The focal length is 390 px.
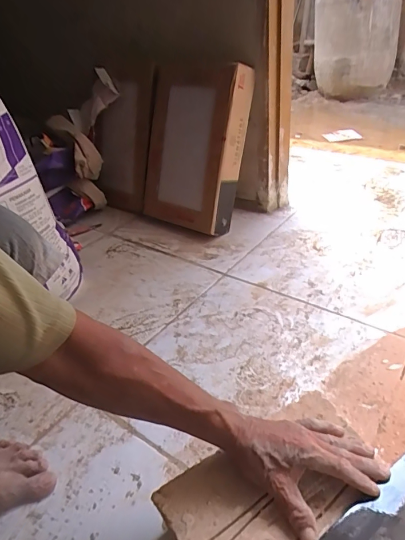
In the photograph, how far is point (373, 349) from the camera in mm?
687

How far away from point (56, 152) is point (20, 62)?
46.7 centimetres

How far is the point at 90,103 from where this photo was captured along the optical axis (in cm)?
118.5

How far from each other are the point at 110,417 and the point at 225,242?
21.49 inches

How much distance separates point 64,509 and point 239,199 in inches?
35.05

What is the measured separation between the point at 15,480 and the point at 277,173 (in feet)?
3.080

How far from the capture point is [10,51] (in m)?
1.317

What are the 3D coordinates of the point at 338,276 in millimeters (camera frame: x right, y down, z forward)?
(303, 13, 875)

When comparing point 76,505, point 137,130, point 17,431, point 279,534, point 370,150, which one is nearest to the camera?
point 279,534

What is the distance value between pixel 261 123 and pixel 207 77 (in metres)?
0.172

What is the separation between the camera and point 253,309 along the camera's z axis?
800 millimetres

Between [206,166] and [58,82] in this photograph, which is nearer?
[206,166]

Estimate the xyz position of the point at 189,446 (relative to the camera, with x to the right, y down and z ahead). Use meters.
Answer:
(-0.018, 0.252, 0.563)

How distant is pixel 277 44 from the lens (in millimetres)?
860

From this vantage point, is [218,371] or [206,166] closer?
[218,371]

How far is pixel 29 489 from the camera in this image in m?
0.510

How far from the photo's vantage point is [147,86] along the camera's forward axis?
1.077 meters

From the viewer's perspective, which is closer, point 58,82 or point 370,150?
point 58,82

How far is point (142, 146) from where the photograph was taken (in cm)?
115.3

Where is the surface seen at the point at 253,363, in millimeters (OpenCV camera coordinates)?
(88, 161, 680)

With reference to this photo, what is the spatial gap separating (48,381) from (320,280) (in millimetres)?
629

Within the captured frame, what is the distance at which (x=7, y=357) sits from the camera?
0.348 meters

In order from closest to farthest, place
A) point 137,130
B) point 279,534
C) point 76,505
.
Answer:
point 279,534 → point 76,505 → point 137,130
